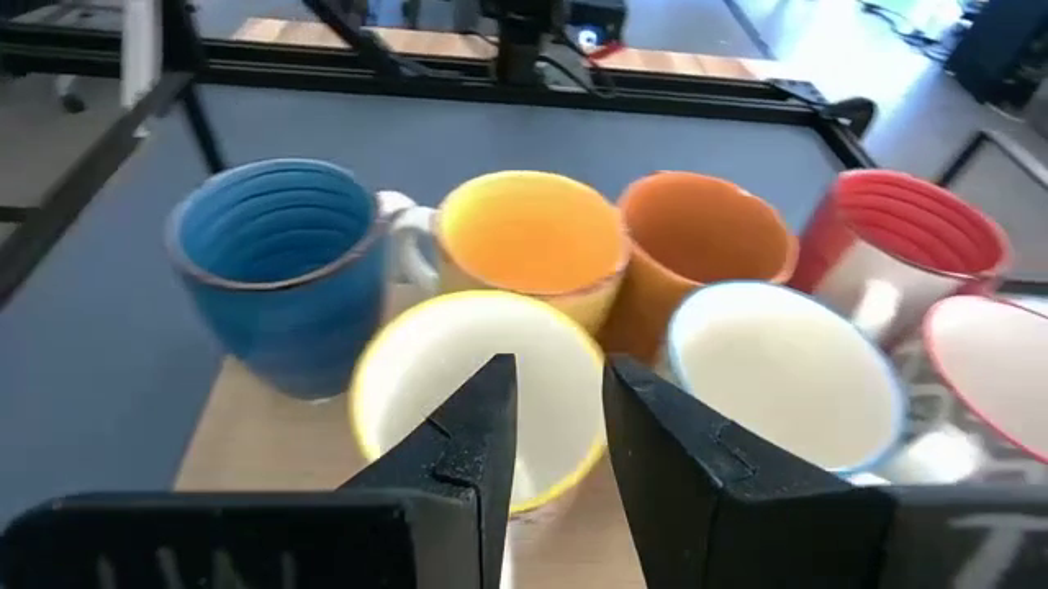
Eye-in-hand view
Grasp planning: width of the blue mug at x=279, y=229, in mm?
=> 96 millimetres
Which object lies further away from the lens, the white mug at x=773, y=359 or the white handle at x=875, y=311?
=> the white handle
